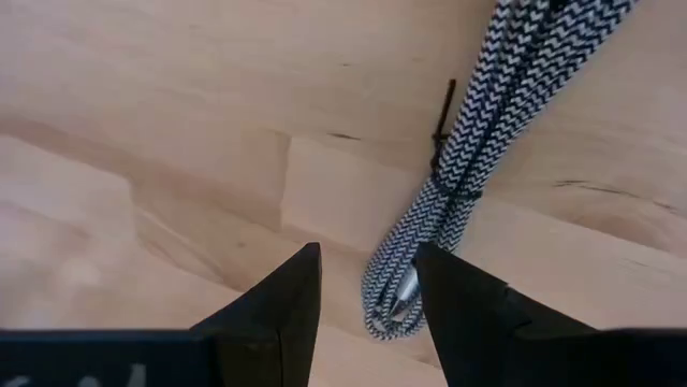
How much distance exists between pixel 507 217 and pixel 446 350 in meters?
0.055

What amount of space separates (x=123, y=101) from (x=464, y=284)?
0.153 metres

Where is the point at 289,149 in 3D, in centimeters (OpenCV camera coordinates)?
(-1.9, -1.8, 13.4)

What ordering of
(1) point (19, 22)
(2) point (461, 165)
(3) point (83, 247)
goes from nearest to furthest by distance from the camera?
(2) point (461, 165), (1) point (19, 22), (3) point (83, 247)

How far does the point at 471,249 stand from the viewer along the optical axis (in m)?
0.129

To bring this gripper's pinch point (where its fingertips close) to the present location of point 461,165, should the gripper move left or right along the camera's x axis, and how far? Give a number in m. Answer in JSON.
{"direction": "right", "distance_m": 0.027}

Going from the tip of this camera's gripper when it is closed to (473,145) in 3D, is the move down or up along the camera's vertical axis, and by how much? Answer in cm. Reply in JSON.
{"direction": "up", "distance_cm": 3.4}

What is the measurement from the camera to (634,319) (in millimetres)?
121

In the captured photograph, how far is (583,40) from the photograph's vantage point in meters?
0.084

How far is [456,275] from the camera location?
0.080 meters

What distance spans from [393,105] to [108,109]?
0.416 feet

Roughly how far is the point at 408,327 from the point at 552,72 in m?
0.108

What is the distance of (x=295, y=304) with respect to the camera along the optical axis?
0.066 m

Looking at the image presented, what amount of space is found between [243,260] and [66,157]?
107 mm

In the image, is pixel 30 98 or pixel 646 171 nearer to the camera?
pixel 646 171

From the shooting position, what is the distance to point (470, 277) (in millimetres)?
80

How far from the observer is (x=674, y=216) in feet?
0.340

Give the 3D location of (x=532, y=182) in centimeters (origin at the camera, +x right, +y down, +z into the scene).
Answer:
(6.2, -0.5, 11.2)

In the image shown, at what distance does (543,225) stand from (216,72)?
128 millimetres

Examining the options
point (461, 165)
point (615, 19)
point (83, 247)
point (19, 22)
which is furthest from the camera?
point (83, 247)

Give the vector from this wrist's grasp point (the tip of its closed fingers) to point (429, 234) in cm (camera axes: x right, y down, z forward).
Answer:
(2.1, -0.5, 1.3)

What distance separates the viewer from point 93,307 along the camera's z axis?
0.777 feet

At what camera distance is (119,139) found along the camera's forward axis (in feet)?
0.526

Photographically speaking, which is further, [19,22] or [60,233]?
[60,233]

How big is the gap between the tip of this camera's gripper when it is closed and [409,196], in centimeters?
3.0

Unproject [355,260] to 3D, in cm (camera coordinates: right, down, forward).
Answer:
(0.7, 2.7, 14.8)

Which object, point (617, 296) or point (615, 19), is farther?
point (617, 296)
